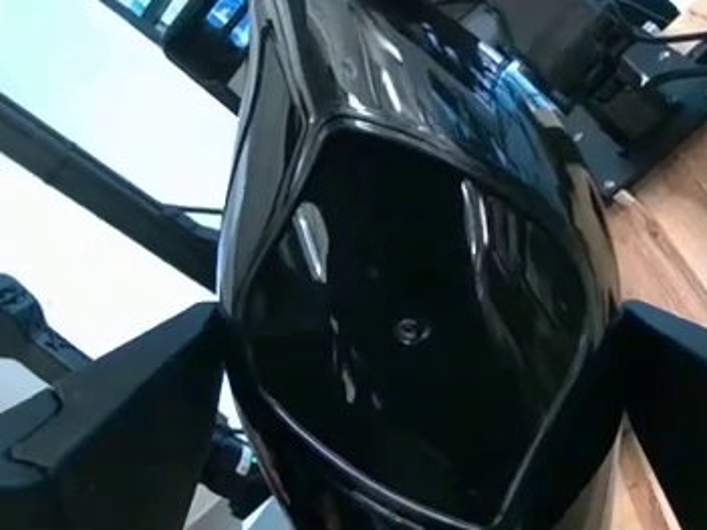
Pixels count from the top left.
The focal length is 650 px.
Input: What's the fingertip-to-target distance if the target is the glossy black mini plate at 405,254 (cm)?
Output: Approx. 2.5 centimeters.
